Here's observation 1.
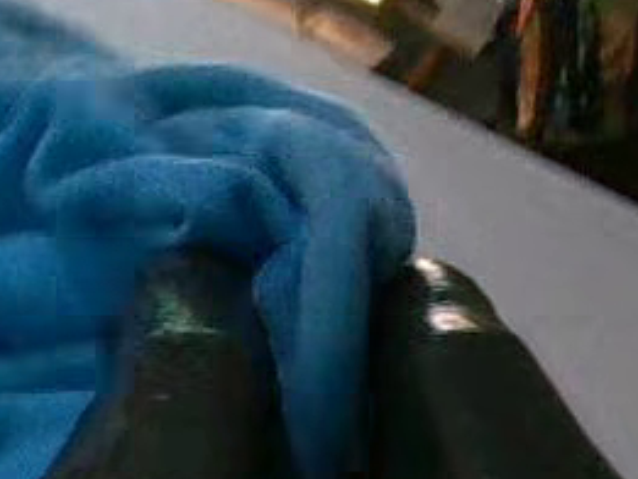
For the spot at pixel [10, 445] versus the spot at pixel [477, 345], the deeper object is the spot at pixel [10, 445].
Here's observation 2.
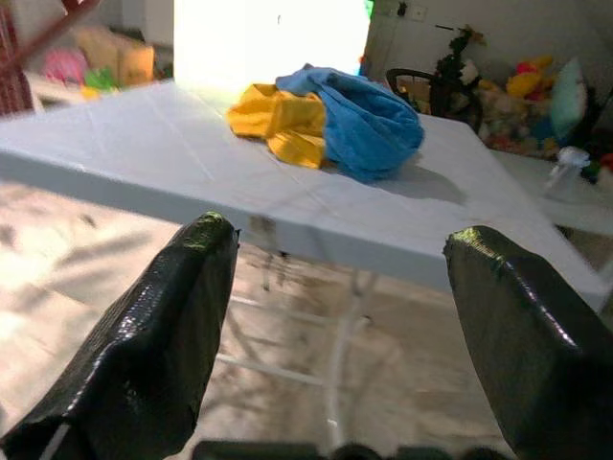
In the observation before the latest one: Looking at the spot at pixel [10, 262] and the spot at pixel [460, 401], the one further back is the spot at pixel [10, 262].
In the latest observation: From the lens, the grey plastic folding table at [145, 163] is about 44.7 centimetres away.
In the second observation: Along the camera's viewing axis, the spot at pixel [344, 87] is 53.9 centimetres out.
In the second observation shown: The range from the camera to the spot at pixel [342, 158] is 51.9 centimetres.
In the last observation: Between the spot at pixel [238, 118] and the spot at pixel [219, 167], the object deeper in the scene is the spot at pixel [238, 118].
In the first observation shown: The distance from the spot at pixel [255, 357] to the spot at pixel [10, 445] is 3.7 centimetres.
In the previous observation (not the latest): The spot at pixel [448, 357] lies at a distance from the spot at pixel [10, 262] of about 5.2 centimetres.
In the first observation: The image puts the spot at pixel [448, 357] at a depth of 7.2 centimetres.
